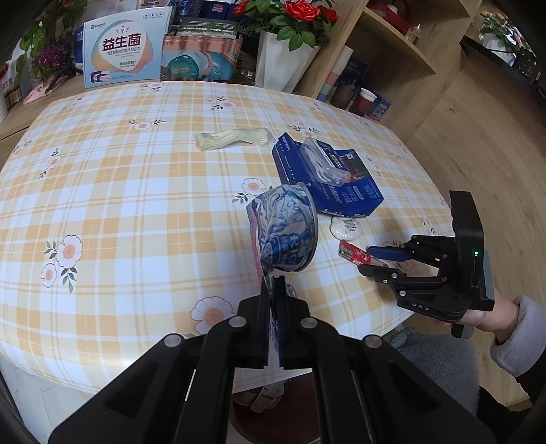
Report the depth value at the round yellow-checked tablecloth table at (137, 212). Answer in cm. Round it. -> The round yellow-checked tablecloth table at (137, 212) lies at roughly 20 cm from the camera.
Tell me the distance from the camera to the spot at pixel (423, 303). Answer in cm. Round it. -> The depth of the spot at pixel (423, 303) is 16 cm.
Given the spot at pixel (127, 80) and the spot at pixel (418, 287), return the one closer to the camera. -> Between the spot at pixel (127, 80) and the spot at pixel (418, 287), the lens is nearest to the spot at pixel (418, 287).
distance camera the spot at pixel (317, 170)
Answer in cm. Round it. -> Relative to the camera, the spot at pixel (317, 170) sits at a depth of 27 cm.
Compute the depth of the spot at pixel (162, 274) in camera coordinates. Answer in cm. Round it. -> Looking through the camera, the spot at pixel (162, 274) is about 17 cm away.
what depth is the spot at pixel (339, 83) at
Answer in cm. Round it. -> Seen from the camera, the spot at pixel (339, 83) lies at a depth of 60 cm.
What's the length of the vector from the round yellow-checked tablecloth table at (137, 212) to the spot at pixel (162, 274) (cm)? Round it. -> The round yellow-checked tablecloth table at (137, 212) and the spot at pixel (162, 274) are 8 cm apart.
How far away does the spot at pixel (332, 135) sit from the point where this was shot (cm)? Round it. -> The spot at pixel (332, 135) lies at roughly 43 cm from the camera.
